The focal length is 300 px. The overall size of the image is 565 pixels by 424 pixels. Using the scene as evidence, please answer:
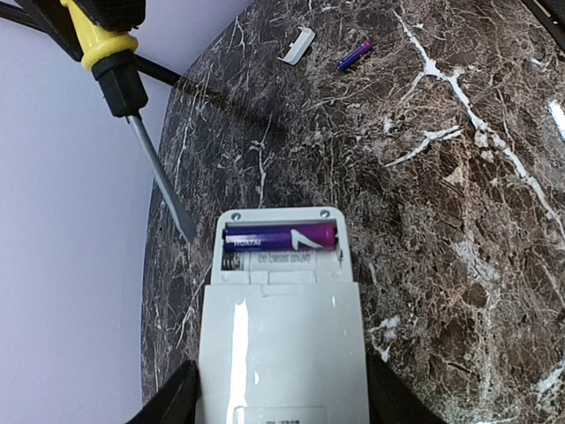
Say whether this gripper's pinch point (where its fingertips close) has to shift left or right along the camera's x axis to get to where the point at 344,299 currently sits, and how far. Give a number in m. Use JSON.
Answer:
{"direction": "right", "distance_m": 0.021}

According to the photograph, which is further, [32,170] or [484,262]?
[32,170]

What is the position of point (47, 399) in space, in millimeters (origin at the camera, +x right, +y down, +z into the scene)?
(-425, 347, 377)

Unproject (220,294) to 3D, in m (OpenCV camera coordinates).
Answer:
(-0.019, 0.028, 0.100)

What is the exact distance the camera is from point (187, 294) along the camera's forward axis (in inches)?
16.56

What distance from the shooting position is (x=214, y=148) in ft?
1.52

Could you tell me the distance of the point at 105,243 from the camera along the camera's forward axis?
56.7 centimetres

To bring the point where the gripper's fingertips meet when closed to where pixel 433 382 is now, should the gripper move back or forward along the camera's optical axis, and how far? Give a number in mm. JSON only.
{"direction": "forward", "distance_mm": 72}

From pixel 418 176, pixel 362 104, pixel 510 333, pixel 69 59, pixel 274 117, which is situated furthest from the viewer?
pixel 69 59

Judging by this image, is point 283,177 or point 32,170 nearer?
point 283,177

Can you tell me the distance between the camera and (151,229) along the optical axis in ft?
1.93

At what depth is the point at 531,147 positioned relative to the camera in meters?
0.15

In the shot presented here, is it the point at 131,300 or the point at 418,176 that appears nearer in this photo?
the point at 418,176

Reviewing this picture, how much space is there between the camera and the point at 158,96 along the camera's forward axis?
763 millimetres

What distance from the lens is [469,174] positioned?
0.18 meters

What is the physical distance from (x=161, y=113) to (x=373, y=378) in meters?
0.82

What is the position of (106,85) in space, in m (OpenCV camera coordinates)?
(-0.052, -0.039, 0.077)

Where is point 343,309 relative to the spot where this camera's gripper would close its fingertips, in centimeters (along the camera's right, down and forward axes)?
(2.0, -2.2, 0.2)

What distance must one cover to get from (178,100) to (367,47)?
52.9cm

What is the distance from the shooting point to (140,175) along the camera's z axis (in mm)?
669

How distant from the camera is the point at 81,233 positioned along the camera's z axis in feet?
1.76

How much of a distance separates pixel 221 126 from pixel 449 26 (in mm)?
356

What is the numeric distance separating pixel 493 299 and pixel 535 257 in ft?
0.12

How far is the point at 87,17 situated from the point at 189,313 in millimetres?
406

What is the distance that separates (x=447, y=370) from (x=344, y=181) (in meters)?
0.18

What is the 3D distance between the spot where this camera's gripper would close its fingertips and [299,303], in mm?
25

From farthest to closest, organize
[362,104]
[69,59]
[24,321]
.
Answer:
[69,59] > [24,321] > [362,104]
